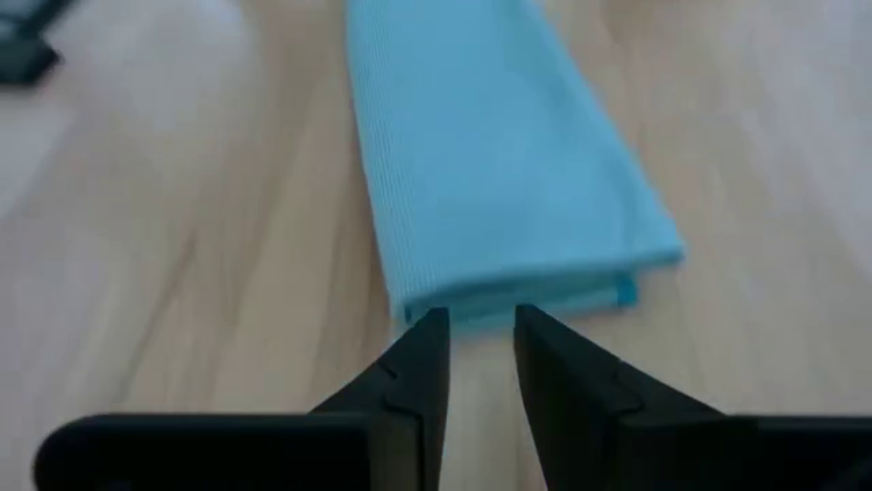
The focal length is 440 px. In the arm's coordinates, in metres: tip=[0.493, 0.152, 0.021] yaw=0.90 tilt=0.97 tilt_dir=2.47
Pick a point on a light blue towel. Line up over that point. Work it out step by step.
Light blue towel: pixel (522, 218)
Going straight down, the gripper lands at: (473, 360)
Error right in the picture ≈ 0.016 m
Error up in the picture ≈ 0.038 m
Picture right, in the arm's axes = (cos(yaw), sin(yaw)) = (cos(0.90), sin(0.90)) = (0.622, 0.783)
Picture up, in the arm's axes = (-sin(yaw), cos(yaw)) = (-0.783, 0.622)
Move = error right · picture right + error up · picture up = 0.016 · (0.622, 0.783) + 0.038 · (-0.783, 0.622) = (-0.020, 0.036) m
Goal = tip + move = (0.493, 0.152) + (-0.020, 0.036) = (0.473, 0.188) m
Length of the move = √((-0.020)² + 0.036²) = 0.041 m
Already lined up (within 0.02 m)? 0.041 ≥ 0.02, so no
